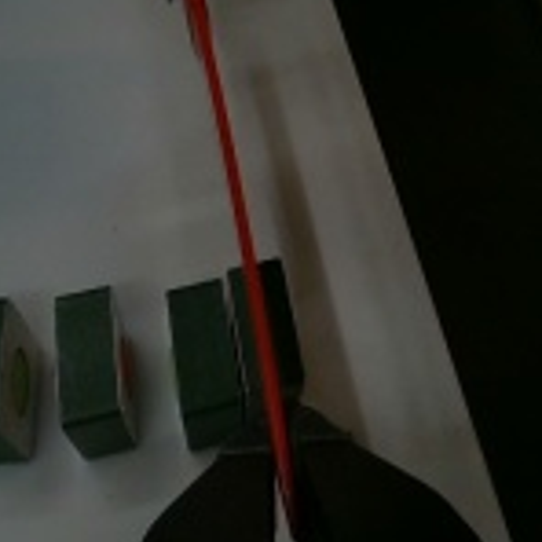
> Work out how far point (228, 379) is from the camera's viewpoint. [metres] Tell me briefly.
Estimated at 0.179 m.
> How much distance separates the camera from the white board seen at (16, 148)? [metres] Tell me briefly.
0.252 m, roughly.
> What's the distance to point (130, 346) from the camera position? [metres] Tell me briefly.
Somewhere near 0.215 m.
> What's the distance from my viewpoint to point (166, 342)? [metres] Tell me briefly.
It's about 0.219 m away.
